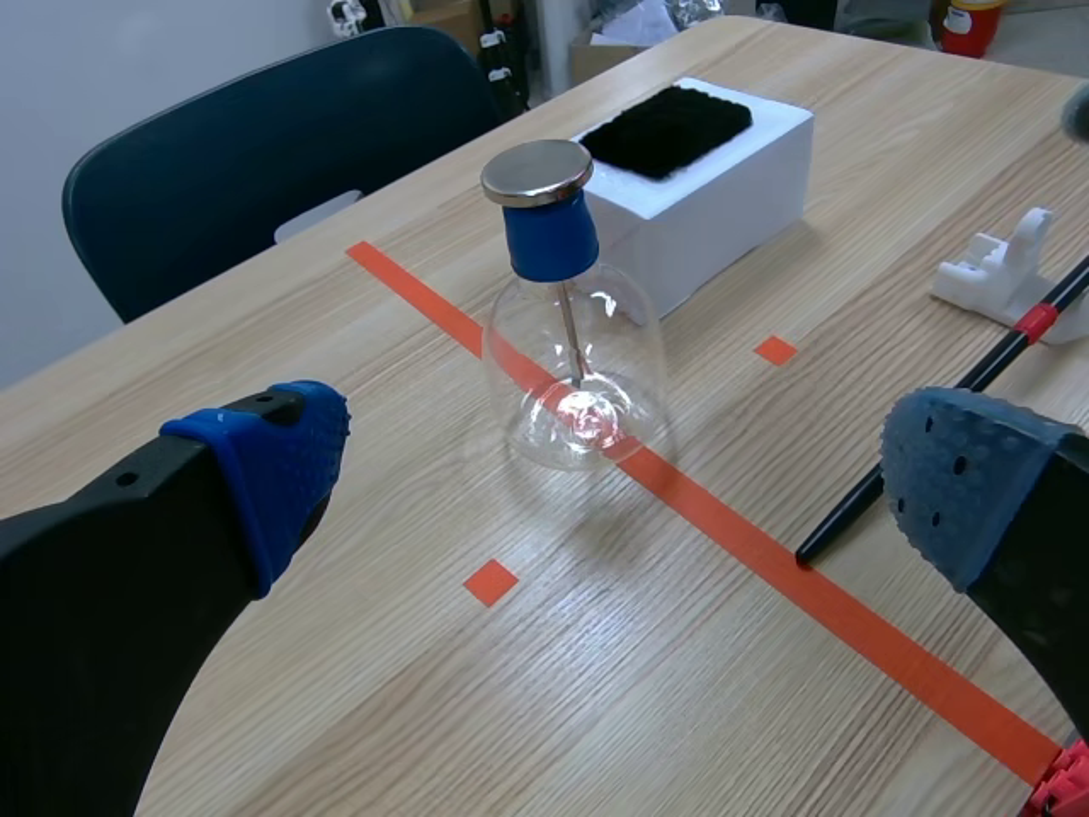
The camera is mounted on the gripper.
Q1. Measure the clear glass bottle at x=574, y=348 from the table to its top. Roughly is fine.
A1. 0.15 m

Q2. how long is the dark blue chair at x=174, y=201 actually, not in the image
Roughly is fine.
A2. 0.42 m

